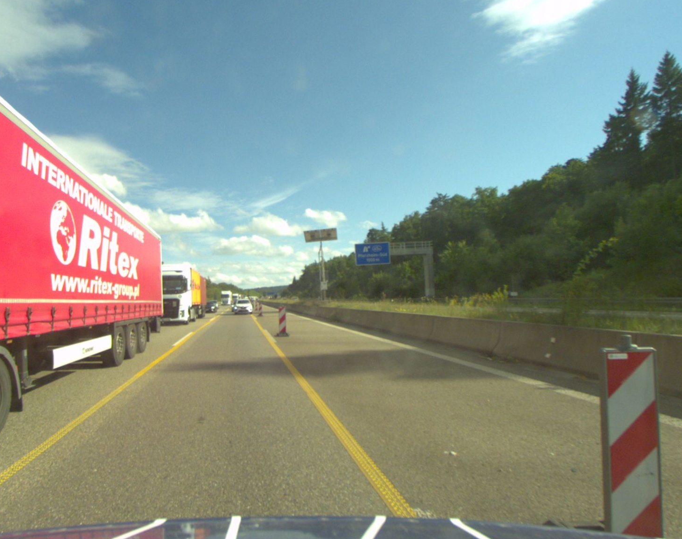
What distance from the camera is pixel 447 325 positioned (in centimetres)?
1384

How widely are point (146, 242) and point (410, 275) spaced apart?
71532 millimetres

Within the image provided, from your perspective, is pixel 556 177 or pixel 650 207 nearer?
pixel 650 207

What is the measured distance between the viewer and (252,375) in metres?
8.97

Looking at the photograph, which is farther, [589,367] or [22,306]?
[589,367]

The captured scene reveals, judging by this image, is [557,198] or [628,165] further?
[557,198]

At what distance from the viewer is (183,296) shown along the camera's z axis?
24.7m

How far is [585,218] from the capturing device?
5305cm

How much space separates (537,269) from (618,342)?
4321 cm

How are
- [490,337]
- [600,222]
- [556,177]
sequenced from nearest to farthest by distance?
[490,337]
[600,222]
[556,177]

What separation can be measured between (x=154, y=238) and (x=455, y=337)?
9.92 metres

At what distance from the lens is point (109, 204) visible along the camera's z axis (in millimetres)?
8630

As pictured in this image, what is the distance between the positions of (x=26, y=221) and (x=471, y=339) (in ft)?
35.9

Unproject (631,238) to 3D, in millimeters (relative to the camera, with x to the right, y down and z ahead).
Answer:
(20911, -2053, 39024)

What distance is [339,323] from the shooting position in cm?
2466

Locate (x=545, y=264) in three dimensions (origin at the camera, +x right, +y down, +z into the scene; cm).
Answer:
(1901, -19, 4840)

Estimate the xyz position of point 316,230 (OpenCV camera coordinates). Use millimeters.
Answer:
(-2496, -3263, 37121)

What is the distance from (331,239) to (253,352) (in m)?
26.2

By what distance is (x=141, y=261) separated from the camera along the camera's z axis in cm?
1151

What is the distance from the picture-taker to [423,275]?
2948 inches

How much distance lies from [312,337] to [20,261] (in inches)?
513

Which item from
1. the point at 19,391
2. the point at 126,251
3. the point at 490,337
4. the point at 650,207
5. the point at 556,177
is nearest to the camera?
the point at 19,391

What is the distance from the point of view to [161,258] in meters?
14.7
